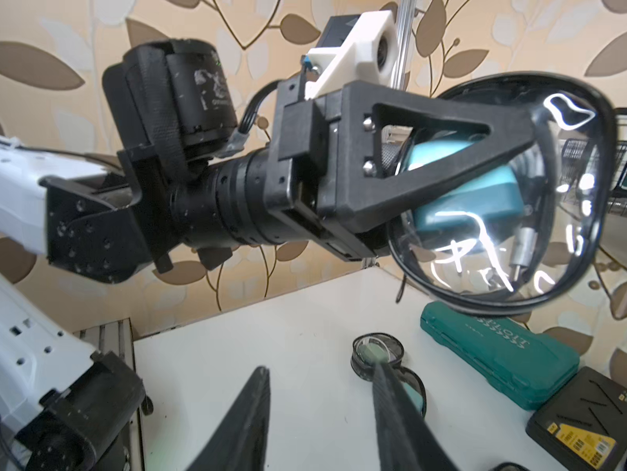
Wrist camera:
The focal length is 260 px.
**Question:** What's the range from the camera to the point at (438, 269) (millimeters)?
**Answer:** 115 mm

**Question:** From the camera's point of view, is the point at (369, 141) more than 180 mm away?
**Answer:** no

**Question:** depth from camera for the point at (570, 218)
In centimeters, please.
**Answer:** 9.8 cm

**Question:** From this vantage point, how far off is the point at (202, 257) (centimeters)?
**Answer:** 20.0 cm

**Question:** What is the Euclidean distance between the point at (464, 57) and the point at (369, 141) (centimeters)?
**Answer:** 75.3 cm

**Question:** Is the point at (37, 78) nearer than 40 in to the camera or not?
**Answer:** yes

